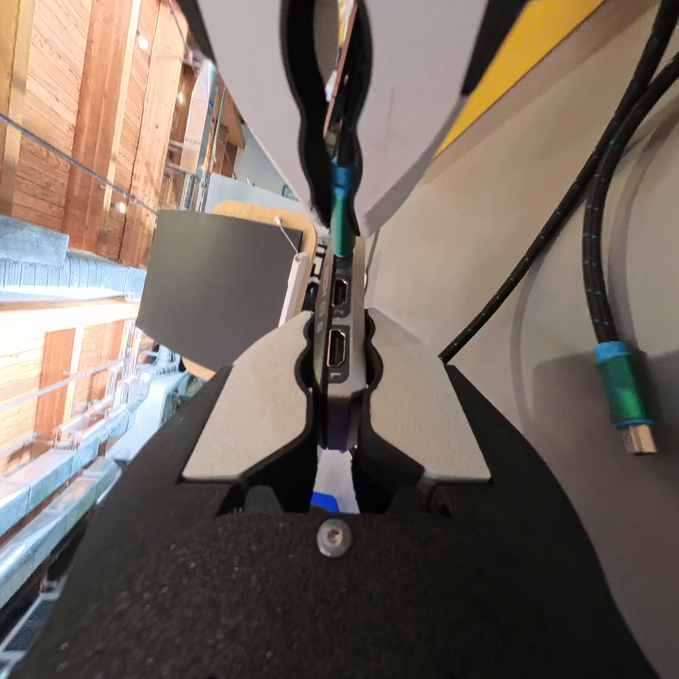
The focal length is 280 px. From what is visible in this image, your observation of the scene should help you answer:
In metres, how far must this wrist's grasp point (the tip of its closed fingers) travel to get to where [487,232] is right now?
0.161

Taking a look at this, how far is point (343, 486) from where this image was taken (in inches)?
16.08

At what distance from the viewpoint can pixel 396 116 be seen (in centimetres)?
7.2

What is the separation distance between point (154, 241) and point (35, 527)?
459.3 centimetres

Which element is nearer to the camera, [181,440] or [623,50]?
[181,440]

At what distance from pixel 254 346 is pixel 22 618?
600.0 cm

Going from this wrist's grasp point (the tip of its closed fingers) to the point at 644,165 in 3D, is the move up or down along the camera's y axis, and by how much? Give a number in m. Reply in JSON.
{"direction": "up", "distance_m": 0.069}

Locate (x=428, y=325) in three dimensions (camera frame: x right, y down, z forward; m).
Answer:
(0.087, -0.014, 0.280)

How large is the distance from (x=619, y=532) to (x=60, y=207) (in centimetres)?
487.8

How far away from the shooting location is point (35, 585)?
361.6 centimetres

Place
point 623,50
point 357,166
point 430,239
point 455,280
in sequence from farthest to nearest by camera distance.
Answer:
point 430,239 → point 455,280 → point 623,50 → point 357,166

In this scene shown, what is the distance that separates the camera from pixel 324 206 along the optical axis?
0.355 feet

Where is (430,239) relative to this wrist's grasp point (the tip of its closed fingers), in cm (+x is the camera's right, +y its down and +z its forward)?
(10.2, -10.1, 17.3)

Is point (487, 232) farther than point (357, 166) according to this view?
Yes

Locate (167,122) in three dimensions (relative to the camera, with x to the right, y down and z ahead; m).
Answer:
(-2.694, -3.385, 4.452)

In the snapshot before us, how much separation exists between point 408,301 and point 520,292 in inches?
6.26

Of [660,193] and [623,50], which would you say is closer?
[660,193]

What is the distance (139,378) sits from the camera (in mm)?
4698

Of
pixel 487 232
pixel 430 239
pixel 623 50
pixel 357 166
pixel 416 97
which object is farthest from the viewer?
pixel 430 239

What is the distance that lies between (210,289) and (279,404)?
54.1cm

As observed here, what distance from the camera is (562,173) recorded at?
0.170 metres

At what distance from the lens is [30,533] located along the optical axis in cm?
314.2

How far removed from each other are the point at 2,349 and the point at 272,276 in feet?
13.761

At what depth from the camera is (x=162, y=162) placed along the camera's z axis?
453.5 cm

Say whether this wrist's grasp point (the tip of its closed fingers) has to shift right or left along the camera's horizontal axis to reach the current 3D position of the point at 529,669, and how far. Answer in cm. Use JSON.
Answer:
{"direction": "right", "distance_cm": 2.6}

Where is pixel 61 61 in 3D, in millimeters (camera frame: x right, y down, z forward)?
(-2831, -2834, 2899)

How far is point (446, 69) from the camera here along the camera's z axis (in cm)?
6.2
